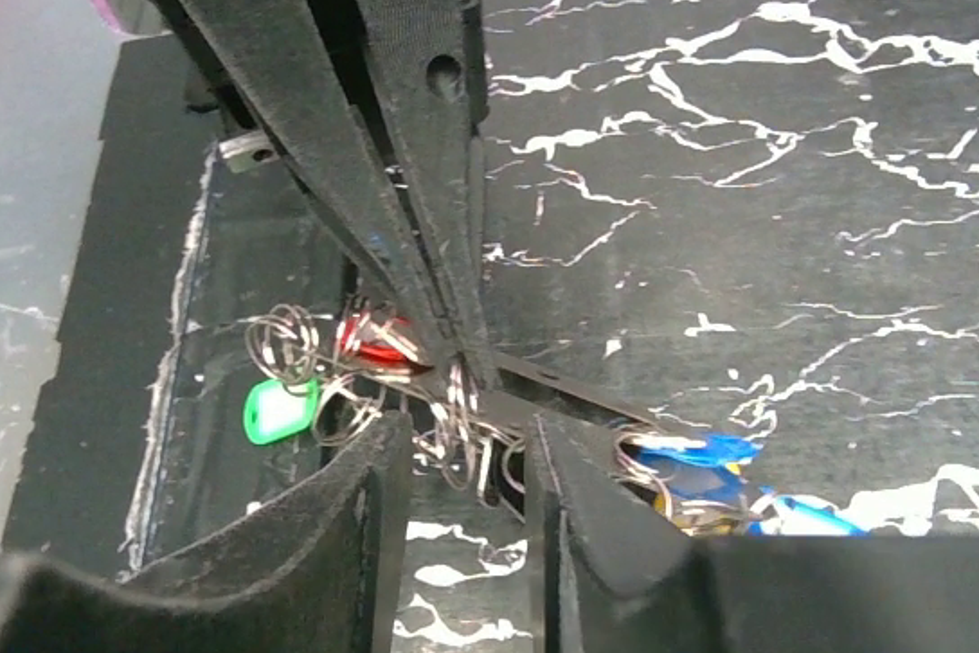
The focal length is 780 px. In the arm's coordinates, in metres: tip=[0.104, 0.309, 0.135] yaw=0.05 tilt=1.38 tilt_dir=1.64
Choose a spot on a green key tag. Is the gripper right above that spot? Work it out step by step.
Green key tag: at (278, 409)
Spot straight below the gripper: (528, 566)
Gap right in the picture: about -0.089 m
Gap up in the picture: about 0.060 m
Picture right, in the arm's axes = (cos(yaw), sin(yaw)) = (cos(0.05), sin(0.05)) = (0.999, 0.050)
Picture up, in the arm's axes = (-sin(yaw), cos(yaw)) = (-0.050, 0.999)
Move = gap right * picture right + gap up * picture up = -0.089 * (0.999, 0.050) + 0.060 * (-0.050, 0.999) = (-0.092, 0.055) m
New position = tip + move = (0.104, 0.309) + (-0.092, 0.055) = (0.012, 0.364) m
Distance to move = sqrt((-0.092)^2 + 0.055^2) = 0.107 m
Lined up (within 0.02 m)? 0.107 >= 0.02, so no
